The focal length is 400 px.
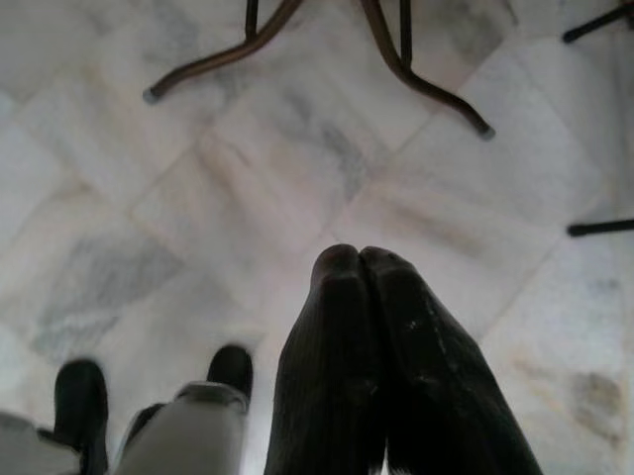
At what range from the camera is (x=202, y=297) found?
0.651 meters

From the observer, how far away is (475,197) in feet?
2.410

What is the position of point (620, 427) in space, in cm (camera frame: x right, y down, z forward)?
(52.2, 33.2, 66.7)

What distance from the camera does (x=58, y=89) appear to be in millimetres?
719

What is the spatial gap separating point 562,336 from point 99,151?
87.1 centimetres

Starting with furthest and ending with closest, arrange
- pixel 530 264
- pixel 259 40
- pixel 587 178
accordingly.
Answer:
pixel 587 178 > pixel 530 264 > pixel 259 40

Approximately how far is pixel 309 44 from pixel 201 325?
0.565 m

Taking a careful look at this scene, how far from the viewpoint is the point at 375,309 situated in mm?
70

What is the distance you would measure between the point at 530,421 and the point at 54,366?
30.43 inches

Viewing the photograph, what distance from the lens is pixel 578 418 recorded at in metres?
0.664

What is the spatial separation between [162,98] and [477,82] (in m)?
0.625

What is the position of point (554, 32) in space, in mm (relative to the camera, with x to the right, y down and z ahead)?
(532, -441, 869)

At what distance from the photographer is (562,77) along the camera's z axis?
852mm

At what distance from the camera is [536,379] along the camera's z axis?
2.200ft

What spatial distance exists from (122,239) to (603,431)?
34.32 inches

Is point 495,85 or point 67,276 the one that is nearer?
point 67,276

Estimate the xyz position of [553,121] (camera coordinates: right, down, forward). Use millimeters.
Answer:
(507, -234, 832)

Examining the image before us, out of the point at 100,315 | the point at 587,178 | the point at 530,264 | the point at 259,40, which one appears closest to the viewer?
the point at 259,40

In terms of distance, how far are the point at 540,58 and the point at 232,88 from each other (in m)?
0.665

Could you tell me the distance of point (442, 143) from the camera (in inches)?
29.63

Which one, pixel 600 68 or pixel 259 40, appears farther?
pixel 600 68

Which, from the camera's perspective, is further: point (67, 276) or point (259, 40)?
point (67, 276)

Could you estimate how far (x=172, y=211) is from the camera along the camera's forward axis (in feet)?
2.222
